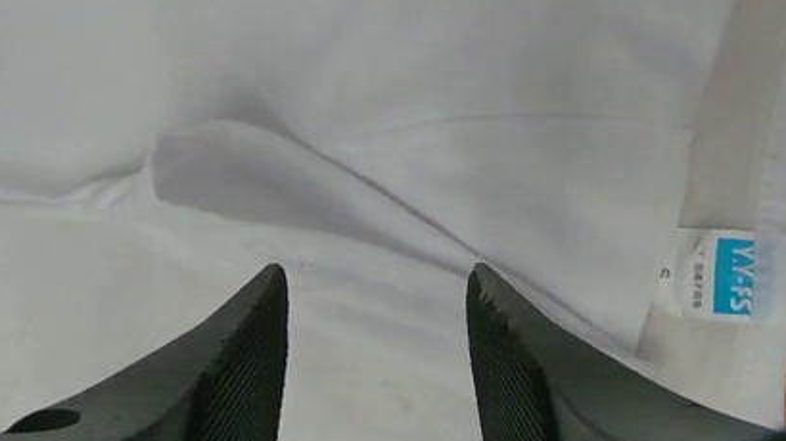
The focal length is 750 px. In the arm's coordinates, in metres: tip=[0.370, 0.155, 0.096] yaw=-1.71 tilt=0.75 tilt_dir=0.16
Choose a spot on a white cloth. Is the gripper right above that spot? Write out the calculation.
White cloth: pixel (378, 68)
Where the gripper would land: (448, 222)
Error right in the image ≈ -0.021 m
Error up in the image ≈ 0.044 m
Image right, in the arm's axes = (cos(yaw), sin(yaw)) = (cos(-1.71), sin(-1.71)) = (-0.139, -0.990)
Image up, in the arm's axes = (-sin(yaw), cos(yaw)) = (0.990, -0.139)
Move = error right × image right + error up × image up = -0.021 × (-0.139, -0.990) + 0.044 × (0.990, -0.139) = (0.046, 0.015) m
Target = tip + move = (0.370, 0.155) + (0.046, 0.015) = (0.416, 0.170) m
Length of the move = √(0.046² + 0.015²) = 0.048 m
Lined up (within 0.02 m)? 0.048 ≥ 0.02, so no
